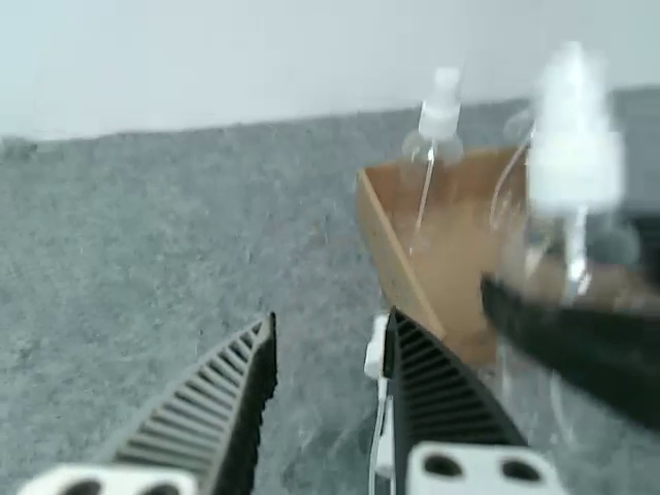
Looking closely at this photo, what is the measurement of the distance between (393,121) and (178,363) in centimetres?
26.9

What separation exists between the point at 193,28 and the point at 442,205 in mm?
256

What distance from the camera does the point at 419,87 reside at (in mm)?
452

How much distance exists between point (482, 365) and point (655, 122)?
32.4 cm

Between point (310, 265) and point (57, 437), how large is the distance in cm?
17.2

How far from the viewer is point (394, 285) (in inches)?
11.19

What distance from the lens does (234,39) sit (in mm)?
405

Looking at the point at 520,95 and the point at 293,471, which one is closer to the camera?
the point at 293,471

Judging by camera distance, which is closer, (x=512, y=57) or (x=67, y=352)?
(x=67, y=352)

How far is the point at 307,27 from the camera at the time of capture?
0.406m

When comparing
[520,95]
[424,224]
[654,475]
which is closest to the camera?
[654,475]

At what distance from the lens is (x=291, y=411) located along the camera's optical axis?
0.253m

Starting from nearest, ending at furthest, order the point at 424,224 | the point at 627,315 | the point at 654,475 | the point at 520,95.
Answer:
the point at 627,315 < the point at 654,475 < the point at 424,224 < the point at 520,95

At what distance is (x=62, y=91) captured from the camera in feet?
1.351

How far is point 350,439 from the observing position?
244 mm

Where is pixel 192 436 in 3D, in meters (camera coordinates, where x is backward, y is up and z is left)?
(-0.082, -0.033, 0.024)

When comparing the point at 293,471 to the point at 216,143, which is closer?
the point at 293,471

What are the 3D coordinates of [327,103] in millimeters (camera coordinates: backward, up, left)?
(-444, 141, 2)

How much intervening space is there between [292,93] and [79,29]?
182 millimetres

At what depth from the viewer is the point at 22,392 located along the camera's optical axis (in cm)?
26.2

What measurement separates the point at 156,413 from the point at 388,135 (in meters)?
0.344

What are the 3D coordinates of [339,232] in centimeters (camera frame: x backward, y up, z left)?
(-32.9, 1.3, -0.8)

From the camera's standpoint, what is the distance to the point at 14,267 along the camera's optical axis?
31.4 cm
